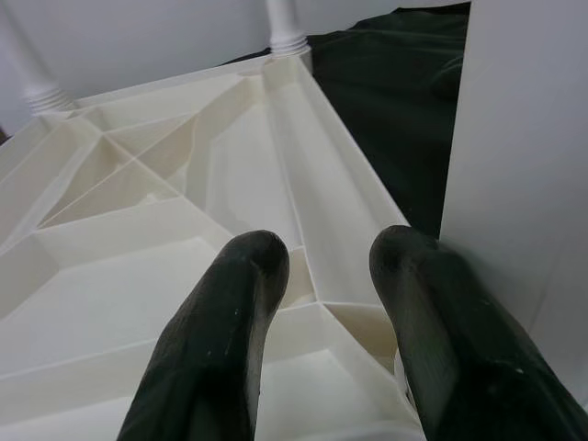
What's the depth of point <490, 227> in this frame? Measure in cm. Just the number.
7.8
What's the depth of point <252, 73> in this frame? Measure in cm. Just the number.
39.0
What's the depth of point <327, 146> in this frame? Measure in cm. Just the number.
27.6
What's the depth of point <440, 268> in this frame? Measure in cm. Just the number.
7.0
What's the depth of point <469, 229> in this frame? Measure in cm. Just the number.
8.2
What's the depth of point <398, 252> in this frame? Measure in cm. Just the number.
8.3
